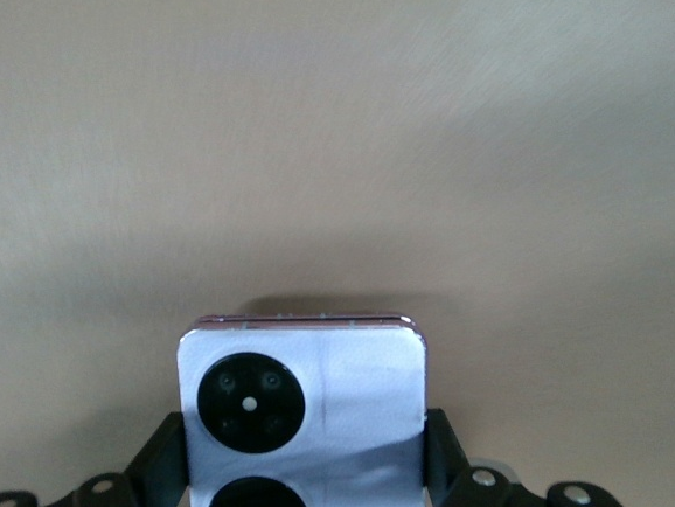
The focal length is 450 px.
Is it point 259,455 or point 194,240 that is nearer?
point 259,455

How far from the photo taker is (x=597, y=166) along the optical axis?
14.5 centimetres

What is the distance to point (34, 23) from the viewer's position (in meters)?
0.142

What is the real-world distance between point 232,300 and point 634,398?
144 millimetres

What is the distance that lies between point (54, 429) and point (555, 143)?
201 millimetres

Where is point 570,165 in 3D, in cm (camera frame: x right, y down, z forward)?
(7.5, -2.8, 14.5)

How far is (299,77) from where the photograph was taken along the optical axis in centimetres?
14.3

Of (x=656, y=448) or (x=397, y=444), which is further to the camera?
(x=656, y=448)

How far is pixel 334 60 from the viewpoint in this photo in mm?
142

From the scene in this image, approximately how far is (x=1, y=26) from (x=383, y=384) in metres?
0.162

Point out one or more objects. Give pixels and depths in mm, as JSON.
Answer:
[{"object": "lavender flip phone", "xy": [301, 425], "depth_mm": 129}]

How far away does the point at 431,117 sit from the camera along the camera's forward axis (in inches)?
5.67

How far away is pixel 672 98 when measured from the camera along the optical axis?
141 mm

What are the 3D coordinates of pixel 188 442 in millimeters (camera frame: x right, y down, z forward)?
(-43, 55, 130)

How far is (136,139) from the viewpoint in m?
0.147

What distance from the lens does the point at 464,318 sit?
154mm

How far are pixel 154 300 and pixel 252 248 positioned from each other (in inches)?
1.55
